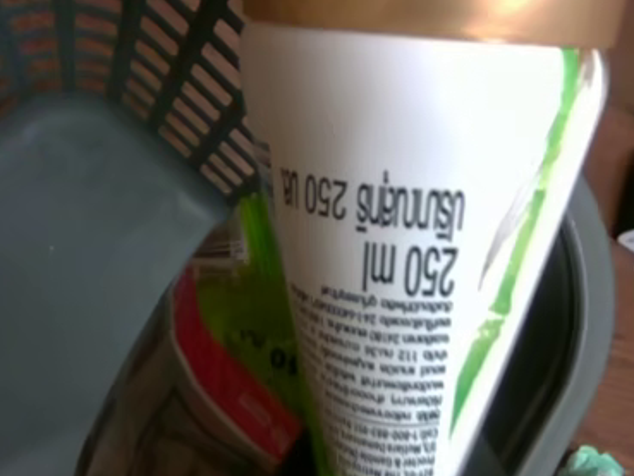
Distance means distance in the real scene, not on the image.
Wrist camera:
* **Euclidean distance the point at column 493, row 129 to the point at column 33, row 298:** 36.6 cm
* **depth at the point at column 555, row 128:** 5.7 cm
* **nearest to cam (the point at column 543, row 464|the point at column 24, row 121):** the point at column 543, row 464
* **depth to the point at column 476, row 342:** 6.2 cm
* **distance from camera to the point at column 493, row 129:** 5.4 cm
* **true distance the point at column 476, row 342 to the point at column 24, row 121:** 36.9 cm
* **depth at the point at column 33, row 298:** 36.3 cm
